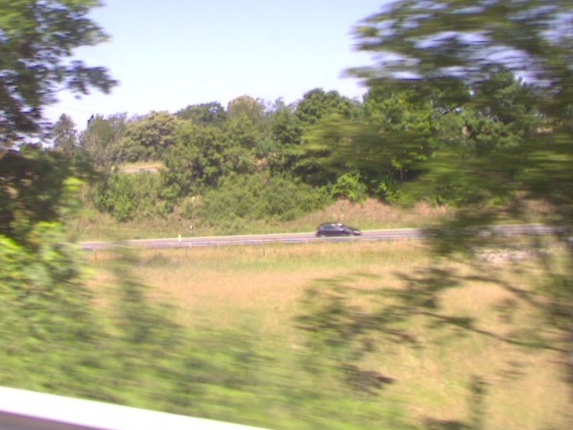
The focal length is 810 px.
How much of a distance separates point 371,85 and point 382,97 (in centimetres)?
54

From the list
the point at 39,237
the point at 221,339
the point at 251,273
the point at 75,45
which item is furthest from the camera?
the point at 251,273

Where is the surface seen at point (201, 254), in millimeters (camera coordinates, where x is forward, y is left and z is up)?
(70255, 7505, -3328)

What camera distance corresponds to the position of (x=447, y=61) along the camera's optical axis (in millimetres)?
9751

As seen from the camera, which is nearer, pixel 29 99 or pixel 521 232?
pixel 521 232

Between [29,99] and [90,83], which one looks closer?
[29,99]

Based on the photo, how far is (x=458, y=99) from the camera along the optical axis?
32.0 ft

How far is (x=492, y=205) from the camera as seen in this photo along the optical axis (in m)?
11.2

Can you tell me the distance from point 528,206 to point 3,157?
9.14 metres

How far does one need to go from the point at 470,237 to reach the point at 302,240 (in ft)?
205

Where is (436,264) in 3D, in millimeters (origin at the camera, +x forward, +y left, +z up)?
(11172, -1944, -624)

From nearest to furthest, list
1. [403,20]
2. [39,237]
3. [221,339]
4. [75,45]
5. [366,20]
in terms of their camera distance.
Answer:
[403,20]
[366,20]
[39,237]
[75,45]
[221,339]

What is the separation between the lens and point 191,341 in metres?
36.0

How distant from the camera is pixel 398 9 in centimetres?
899

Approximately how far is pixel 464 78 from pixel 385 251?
58256 mm

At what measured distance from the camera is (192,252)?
72.3 metres

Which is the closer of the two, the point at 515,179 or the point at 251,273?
the point at 515,179

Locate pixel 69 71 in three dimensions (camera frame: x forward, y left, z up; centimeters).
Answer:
(1473, 409, 260)

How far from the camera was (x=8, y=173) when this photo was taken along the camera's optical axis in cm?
1481

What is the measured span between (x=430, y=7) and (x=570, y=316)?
3.65 m

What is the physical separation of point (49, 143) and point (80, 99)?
4.53 ft

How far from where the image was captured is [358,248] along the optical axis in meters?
70.0

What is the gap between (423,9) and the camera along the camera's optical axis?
8594mm
